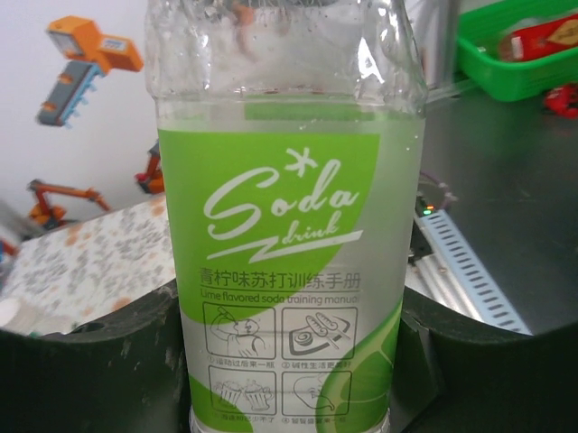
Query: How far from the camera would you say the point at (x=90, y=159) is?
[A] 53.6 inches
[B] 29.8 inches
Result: B
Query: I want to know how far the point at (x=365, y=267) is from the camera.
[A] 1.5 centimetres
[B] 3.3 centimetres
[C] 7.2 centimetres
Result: C
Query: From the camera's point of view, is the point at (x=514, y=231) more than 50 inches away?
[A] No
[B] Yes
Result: A
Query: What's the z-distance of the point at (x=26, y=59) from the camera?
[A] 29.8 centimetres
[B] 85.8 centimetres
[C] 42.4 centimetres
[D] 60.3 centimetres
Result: D
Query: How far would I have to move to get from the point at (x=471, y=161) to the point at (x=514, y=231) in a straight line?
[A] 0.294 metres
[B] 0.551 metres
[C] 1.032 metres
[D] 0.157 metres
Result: D
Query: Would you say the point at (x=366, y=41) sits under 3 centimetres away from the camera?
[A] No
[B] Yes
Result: A
